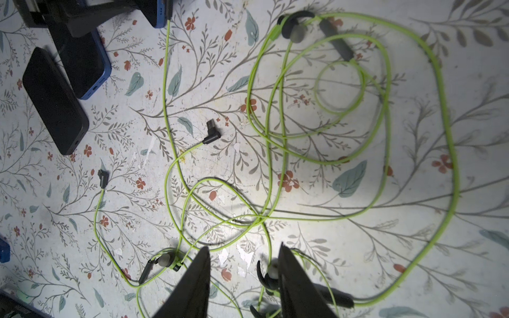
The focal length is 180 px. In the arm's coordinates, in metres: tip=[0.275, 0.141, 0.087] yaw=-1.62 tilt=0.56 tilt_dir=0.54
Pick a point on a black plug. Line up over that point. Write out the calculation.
Black plug: pixel (214, 135)
Going straight down, the gripper lands at: (274, 213)
Gap right in the picture ~ -0.059 m
Gap up in the picture ~ 0.069 m
Picture right, in the arm's axes = (cos(yaw), sin(yaw)) = (cos(-1.62), sin(-1.62)) = (-0.049, -0.999)
Picture up, in the arm's axes = (-sin(yaw), cos(yaw)) = (0.999, -0.049)
Move = gap right * picture right + gap up * picture up = -0.059 * (-0.049, -0.999) + 0.069 * (0.999, -0.049) = (0.072, 0.056) m
Goal = tip + move = (0.275, 0.141) + (0.072, 0.056) = (0.347, 0.197) m
Distance to move = sqrt(0.072**2 + 0.056**2) = 0.091 m
Lined up to begin with (within 0.02 m)? 0.091 >= 0.02, so no
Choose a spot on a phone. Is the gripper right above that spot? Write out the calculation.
Phone: pixel (57, 105)
Going straight down, the gripper lands at: (274, 213)
Gap right in the picture ~ -0.314 m
Gap up in the picture ~ 0.115 m
Picture right, in the arm's axes = (cos(yaw), sin(yaw)) = (cos(-1.62), sin(-1.62)) = (-0.049, -0.999)
Picture up, in the arm's axes = (-sin(yaw), cos(yaw)) = (0.999, -0.049)
Move = gap right * picture right + gap up * picture up = -0.314 * (-0.049, -0.999) + 0.115 * (0.999, -0.049) = (0.130, 0.308) m
Goal = tip + move = (0.275, 0.141) + (0.130, 0.308) = (0.405, 0.449) m
Distance to move = sqrt(0.130**2 + 0.308**2) = 0.334 m
Lined up (within 0.02 m)? 0.334 >= 0.02, so no
